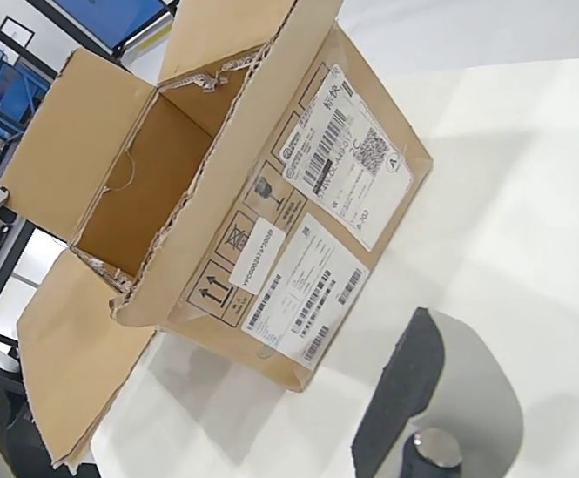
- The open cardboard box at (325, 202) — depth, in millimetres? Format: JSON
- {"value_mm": 330}
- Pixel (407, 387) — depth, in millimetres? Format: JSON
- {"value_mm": 90}
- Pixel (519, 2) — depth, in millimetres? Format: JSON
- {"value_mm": 1354}
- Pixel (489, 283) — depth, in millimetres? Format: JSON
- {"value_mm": 316}
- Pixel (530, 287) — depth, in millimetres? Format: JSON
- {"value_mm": 298}
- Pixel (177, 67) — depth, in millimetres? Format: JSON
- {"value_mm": 467}
